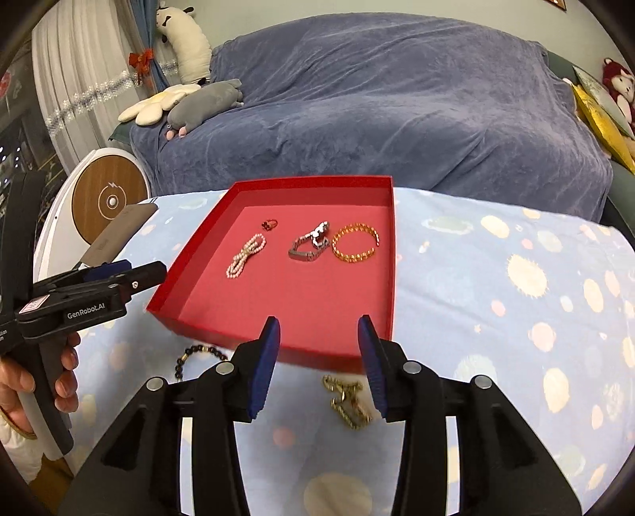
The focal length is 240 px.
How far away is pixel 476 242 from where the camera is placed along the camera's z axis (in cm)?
26.5

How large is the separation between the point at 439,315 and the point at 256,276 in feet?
0.68

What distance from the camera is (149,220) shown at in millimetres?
447

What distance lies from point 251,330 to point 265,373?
0.533ft

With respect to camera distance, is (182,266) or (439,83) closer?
(182,266)

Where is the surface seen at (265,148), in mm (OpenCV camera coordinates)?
(-186, -395, 805)

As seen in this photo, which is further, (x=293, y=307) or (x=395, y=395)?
(x=293, y=307)

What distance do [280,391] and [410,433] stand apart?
0.550 ft

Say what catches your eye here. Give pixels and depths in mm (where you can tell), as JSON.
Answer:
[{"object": "gold bangle", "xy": [355, 243]}, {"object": "black bead bracelet", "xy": [195, 355]}, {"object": "gold chain", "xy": [349, 397]}, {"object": "pearl bracelet", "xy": [245, 255]}, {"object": "red tray", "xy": [171, 294], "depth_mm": 246}, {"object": "red ring", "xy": [270, 224]}]

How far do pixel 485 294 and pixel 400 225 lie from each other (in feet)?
0.46

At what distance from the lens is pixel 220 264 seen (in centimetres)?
30.8

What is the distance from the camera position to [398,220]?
312 millimetres

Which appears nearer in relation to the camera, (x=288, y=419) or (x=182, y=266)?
(x=288, y=419)

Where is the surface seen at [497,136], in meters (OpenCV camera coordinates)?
(0.579, -0.391, 0.554)

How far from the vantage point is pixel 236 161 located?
0.86 m

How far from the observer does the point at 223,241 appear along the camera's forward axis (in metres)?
0.34

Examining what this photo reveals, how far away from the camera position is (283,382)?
0.20m

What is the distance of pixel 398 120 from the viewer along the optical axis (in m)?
0.65
